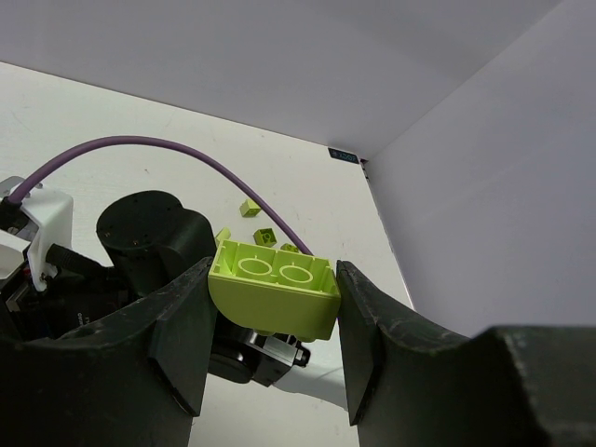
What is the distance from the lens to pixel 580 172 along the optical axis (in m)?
0.671

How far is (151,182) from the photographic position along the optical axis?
2.067 ft

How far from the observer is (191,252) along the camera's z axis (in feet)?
0.781

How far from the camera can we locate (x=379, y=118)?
3.046ft

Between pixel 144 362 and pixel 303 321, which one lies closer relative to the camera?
pixel 144 362

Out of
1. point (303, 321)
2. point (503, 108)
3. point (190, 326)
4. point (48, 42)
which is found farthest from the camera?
point (503, 108)

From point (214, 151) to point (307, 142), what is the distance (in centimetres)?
28.5

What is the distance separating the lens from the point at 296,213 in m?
0.798

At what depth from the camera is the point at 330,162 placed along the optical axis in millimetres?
956

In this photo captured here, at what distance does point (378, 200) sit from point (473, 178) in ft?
0.920

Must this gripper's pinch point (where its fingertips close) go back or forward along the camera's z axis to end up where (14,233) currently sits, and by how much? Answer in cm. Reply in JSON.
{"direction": "forward", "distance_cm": 10.3}

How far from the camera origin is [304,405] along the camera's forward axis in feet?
1.961

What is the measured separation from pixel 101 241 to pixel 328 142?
80.5cm

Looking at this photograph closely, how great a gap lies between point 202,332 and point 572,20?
924 mm

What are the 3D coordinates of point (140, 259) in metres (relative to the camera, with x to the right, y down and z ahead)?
(-0.096, 0.021, 0.231)

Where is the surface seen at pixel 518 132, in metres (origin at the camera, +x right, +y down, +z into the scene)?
(0.480, -0.199, 0.764)

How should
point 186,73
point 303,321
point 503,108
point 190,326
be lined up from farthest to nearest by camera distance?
point 503,108 > point 186,73 > point 303,321 > point 190,326

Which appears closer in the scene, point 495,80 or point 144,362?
point 144,362

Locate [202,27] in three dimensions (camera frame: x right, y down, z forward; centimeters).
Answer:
(-14.7, -33.2, 60.2)

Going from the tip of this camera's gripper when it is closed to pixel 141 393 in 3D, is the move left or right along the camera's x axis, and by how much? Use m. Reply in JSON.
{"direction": "left", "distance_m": 0.023}

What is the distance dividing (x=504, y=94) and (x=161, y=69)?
71.4 centimetres

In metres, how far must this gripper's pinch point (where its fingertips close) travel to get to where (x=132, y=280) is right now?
0.144

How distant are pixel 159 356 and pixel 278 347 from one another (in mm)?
196

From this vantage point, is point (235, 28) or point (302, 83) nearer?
point (235, 28)

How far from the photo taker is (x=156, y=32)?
1.941ft

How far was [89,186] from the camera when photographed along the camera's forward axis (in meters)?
0.565

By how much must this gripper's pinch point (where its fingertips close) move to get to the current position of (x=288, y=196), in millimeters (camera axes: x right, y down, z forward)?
(-1, -83, 658)
